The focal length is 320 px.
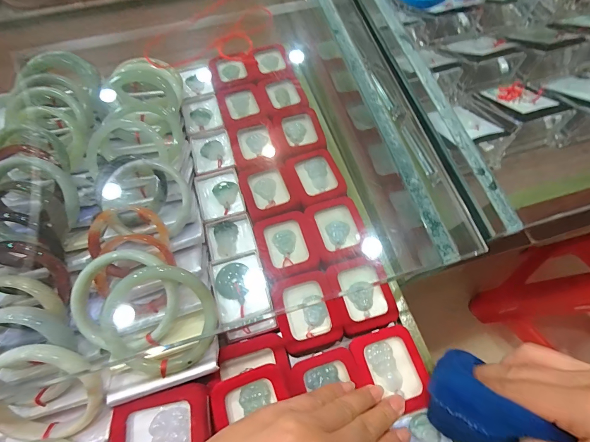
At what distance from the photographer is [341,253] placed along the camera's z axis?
0.302 m

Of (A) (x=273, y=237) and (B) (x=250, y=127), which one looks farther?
(B) (x=250, y=127)

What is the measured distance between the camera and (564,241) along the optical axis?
965mm

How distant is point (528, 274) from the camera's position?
0.937 metres

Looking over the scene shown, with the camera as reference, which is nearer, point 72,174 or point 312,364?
point 312,364

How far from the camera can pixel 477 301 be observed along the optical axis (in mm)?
1039

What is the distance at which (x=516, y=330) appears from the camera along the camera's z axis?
93.2 cm

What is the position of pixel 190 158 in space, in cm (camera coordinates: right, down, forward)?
(-12.0, -7.2, 36.1)

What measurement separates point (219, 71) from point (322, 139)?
6.83 inches

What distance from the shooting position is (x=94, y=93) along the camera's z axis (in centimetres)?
34.3

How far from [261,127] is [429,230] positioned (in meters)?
0.231

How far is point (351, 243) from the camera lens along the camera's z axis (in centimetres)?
31.1

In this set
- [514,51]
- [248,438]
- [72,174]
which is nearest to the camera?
[248,438]

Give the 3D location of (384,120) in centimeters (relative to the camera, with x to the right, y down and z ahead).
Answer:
(7.3, -8.2, 25.7)

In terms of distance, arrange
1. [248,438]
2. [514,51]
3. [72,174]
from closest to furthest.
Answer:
1. [248,438]
2. [72,174]
3. [514,51]

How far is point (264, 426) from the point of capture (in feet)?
0.601

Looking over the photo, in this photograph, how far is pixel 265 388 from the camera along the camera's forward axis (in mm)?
232

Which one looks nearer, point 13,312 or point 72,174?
point 13,312

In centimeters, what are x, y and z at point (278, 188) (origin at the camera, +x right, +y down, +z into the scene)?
(-1.8, -3.5, 33.6)

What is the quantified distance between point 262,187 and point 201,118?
13.8 centimetres

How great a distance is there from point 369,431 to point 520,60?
1.379 feet

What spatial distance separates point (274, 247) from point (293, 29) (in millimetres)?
407

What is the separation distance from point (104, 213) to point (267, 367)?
18.4 centimetres
